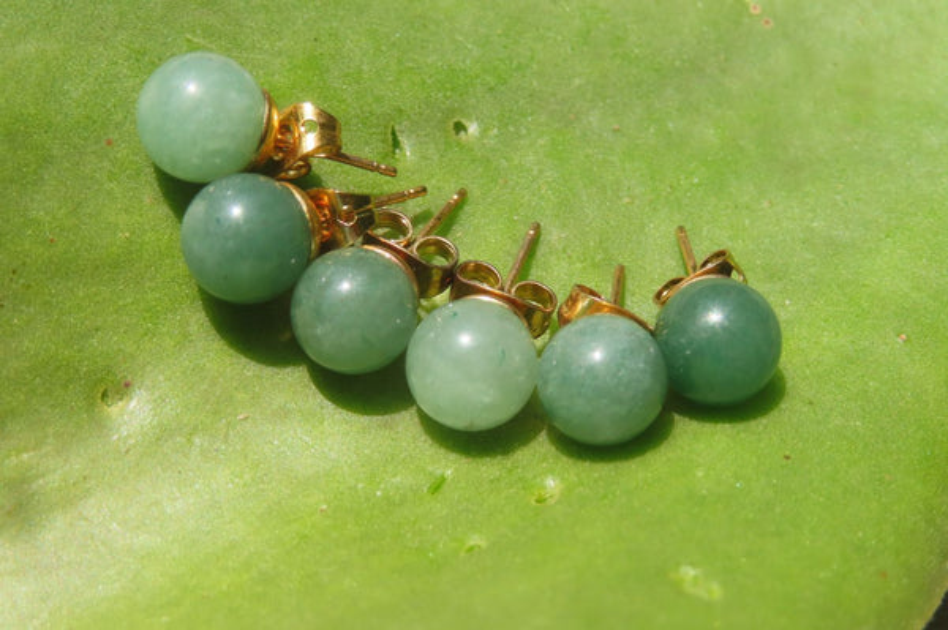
Query: What is the longest dimension of the stud earring at x=233, y=125? In centimeters, please.
Result: About 1.4 centimeters
Query: How long do you think the row of beads at x=422, y=266 is? In centimeters, please.
Result: About 3.3 centimeters
Query: Find the distance between the round gemstone sphere at x=471, y=365 and the green aventurine bead at x=245, y=237. In centimeters, please.
Result: About 1.3 centimeters
Query: I'm about to grab the stud earring at x=233, y=125. How wide is it? In centimeters, please.
Result: About 0.6 centimeters
Query: In the actual world, the stud earring at x=233, y=125 is how far from the row of beads at x=422, y=266? In centimeters, please.
Result: About 1.2 centimeters
